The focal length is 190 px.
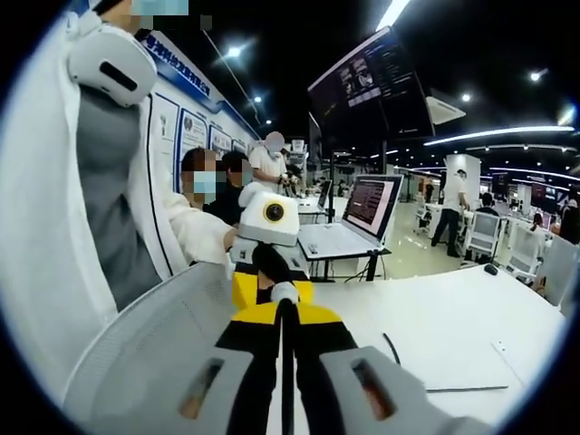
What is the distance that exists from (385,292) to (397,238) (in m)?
3.41

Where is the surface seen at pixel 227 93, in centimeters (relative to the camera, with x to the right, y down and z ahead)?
(-104.4, -207.0, 256.9)

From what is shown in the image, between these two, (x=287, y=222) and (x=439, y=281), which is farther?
(x=439, y=281)

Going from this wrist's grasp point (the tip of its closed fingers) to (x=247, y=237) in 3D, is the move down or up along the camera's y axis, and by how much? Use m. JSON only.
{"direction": "up", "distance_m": 0.036}

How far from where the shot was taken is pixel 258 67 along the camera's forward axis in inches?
86.95

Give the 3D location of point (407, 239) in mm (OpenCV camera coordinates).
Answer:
(2381, 445, 3354)

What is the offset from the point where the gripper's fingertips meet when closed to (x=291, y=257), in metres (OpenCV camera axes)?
(-0.003, -0.011, 0.111)

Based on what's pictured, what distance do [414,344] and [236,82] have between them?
3.49 metres

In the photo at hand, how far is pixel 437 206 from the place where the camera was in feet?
9.97

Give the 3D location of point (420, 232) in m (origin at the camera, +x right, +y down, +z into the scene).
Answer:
(2.931, 0.330, 3.596)

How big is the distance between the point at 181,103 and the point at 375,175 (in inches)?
80.10

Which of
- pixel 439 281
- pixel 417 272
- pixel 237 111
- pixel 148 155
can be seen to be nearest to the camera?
pixel 148 155

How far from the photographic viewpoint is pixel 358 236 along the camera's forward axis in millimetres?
694

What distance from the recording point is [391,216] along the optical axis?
55.3cm

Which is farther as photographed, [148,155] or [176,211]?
[176,211]

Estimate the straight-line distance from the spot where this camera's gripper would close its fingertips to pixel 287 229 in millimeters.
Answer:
127

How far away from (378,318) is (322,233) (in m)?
0.40

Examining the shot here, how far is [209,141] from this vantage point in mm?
2268

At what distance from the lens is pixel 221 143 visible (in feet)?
8.55

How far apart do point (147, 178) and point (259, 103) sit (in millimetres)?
3848

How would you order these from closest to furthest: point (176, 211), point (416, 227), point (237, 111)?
1. point (176, 211)
2. point (237, 111)
3. point (416, 227)

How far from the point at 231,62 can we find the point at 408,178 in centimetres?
499.7

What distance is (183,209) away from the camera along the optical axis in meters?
0.32

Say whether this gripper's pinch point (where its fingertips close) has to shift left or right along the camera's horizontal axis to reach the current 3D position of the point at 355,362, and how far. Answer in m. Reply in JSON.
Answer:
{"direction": "right", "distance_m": 0.018}

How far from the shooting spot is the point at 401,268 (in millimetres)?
2206

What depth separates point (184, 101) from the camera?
158.2cm
